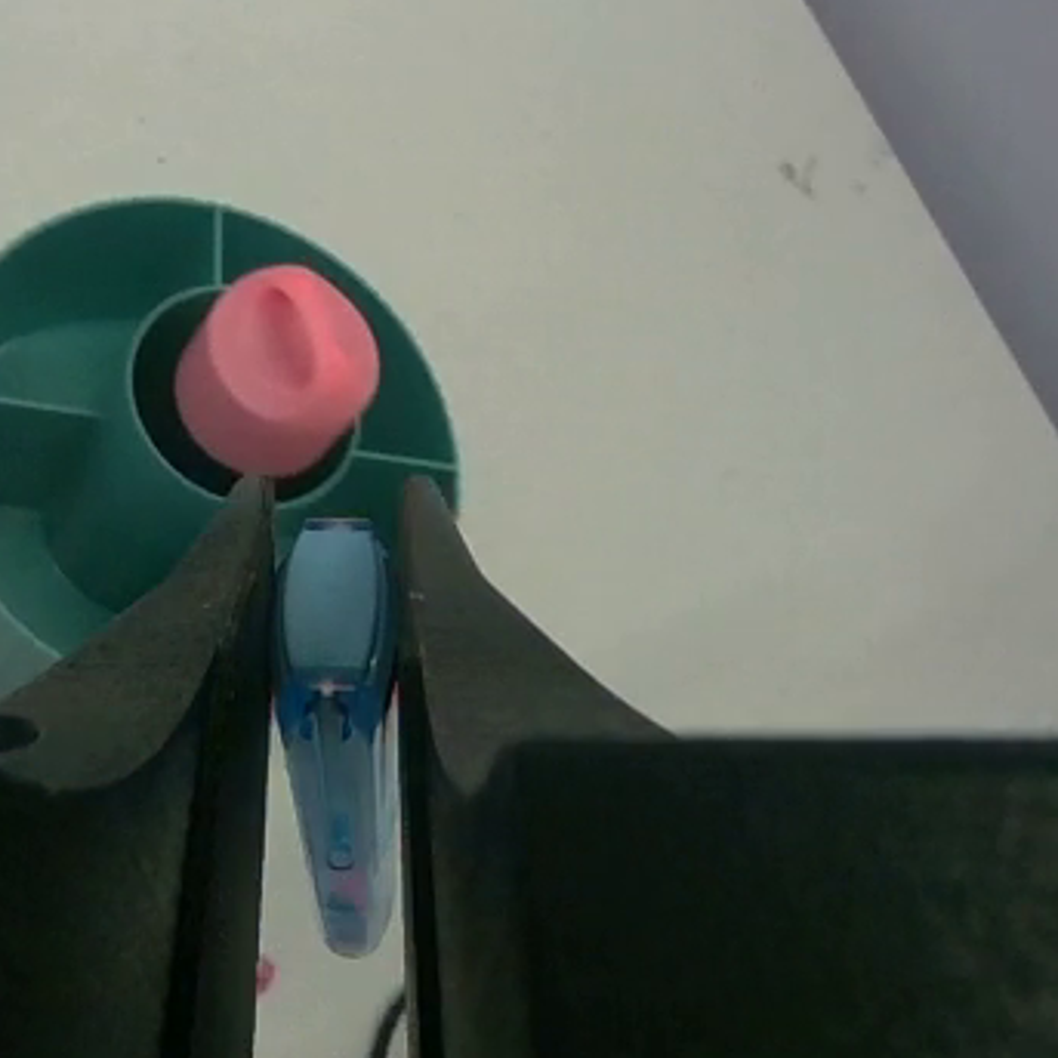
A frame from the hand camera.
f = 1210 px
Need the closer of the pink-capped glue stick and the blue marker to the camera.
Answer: blue marker
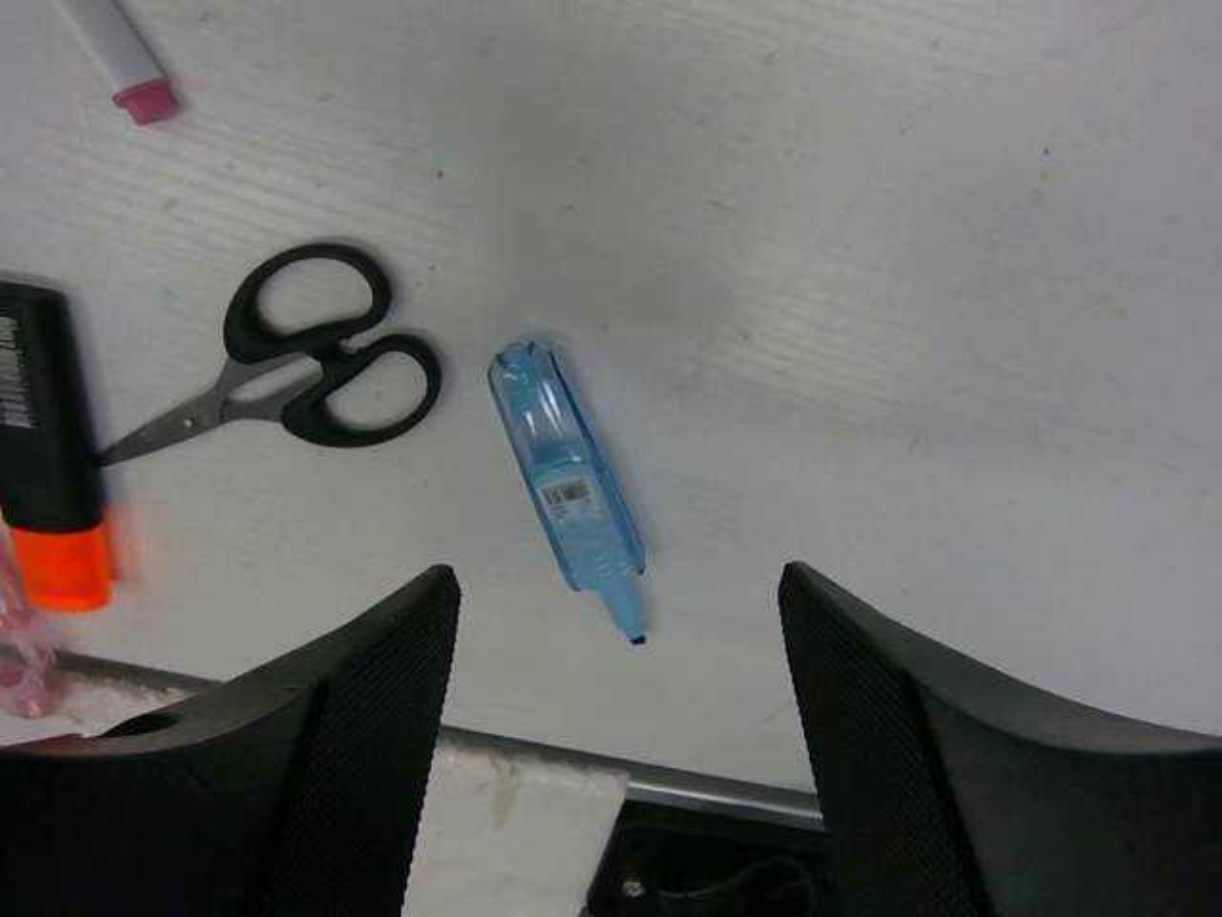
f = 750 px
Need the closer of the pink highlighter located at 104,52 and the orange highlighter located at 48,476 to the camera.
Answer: pink highlighter
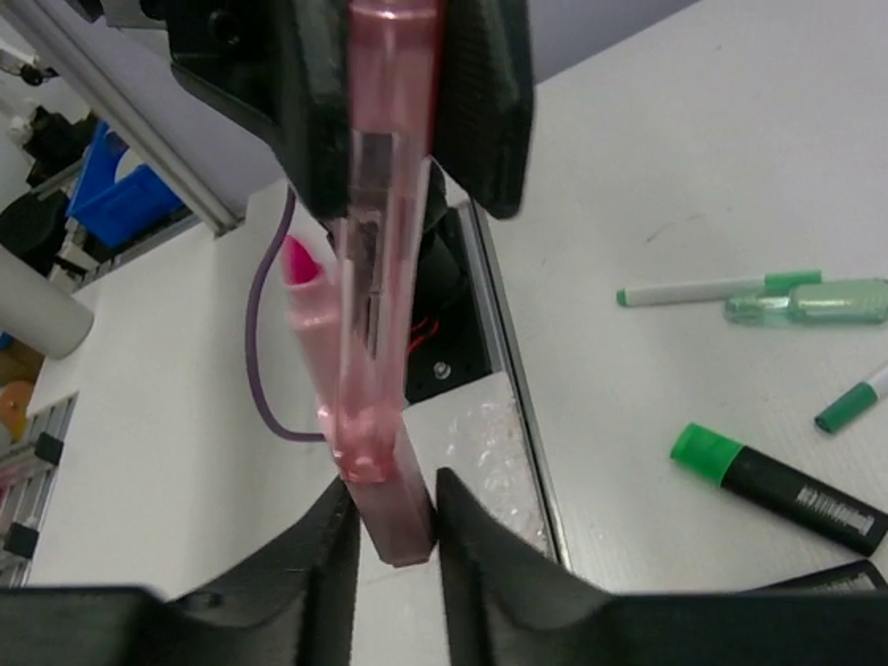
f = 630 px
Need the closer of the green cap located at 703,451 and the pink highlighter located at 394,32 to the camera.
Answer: pink highlighter
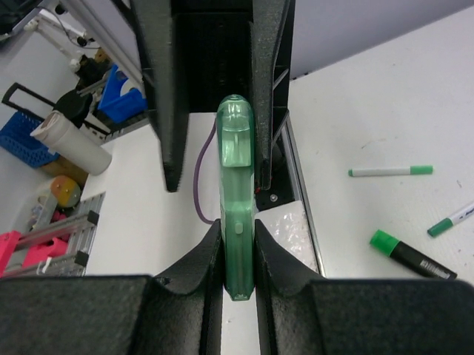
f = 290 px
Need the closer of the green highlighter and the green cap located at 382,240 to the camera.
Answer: green highlighter
